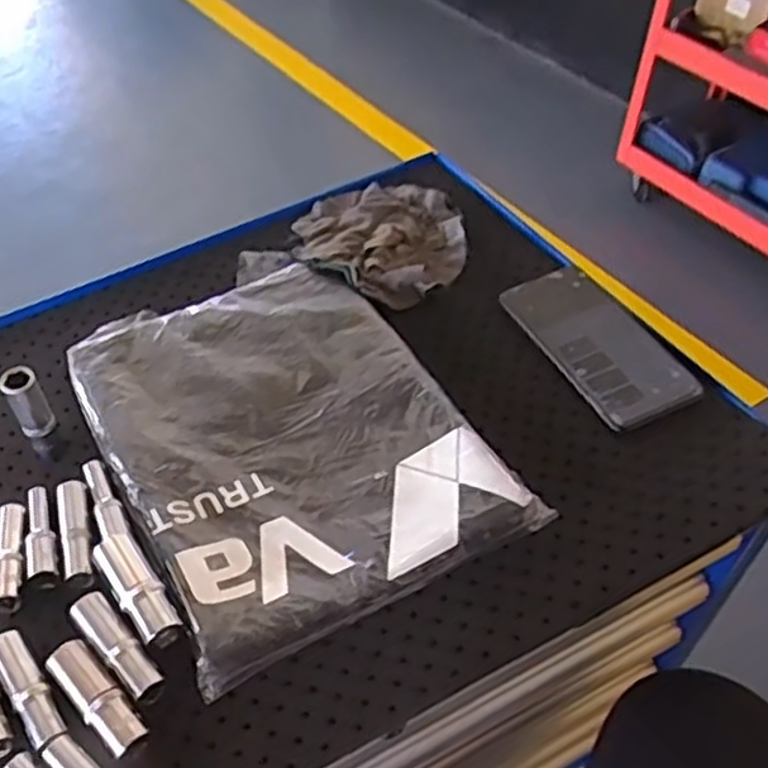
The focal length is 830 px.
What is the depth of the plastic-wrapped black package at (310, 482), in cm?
59.7
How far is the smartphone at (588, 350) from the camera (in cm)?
63.2
